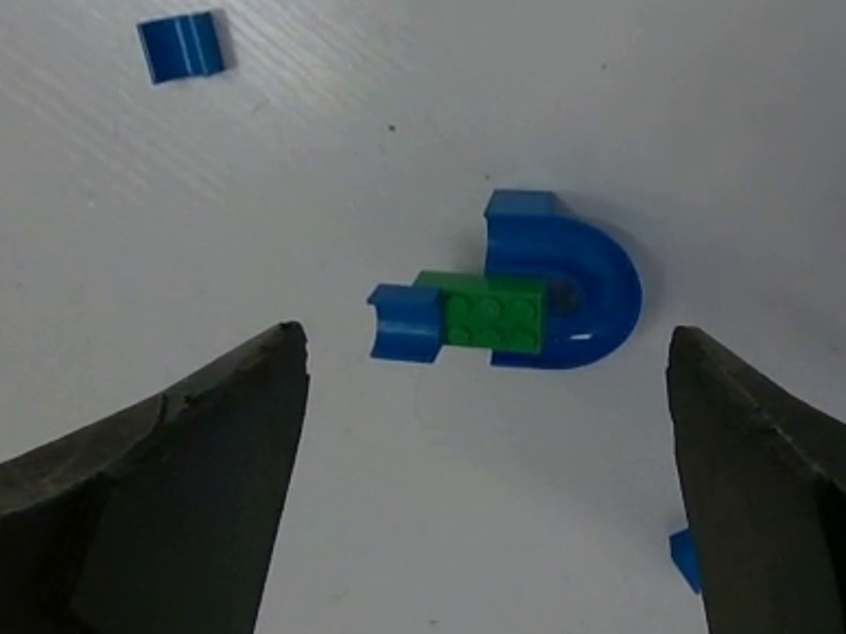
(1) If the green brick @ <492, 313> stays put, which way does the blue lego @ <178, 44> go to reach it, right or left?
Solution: Right.
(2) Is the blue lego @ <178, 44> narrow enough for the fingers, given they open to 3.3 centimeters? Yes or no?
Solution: Yes.
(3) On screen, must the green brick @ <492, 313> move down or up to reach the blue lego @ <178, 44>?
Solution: Up.
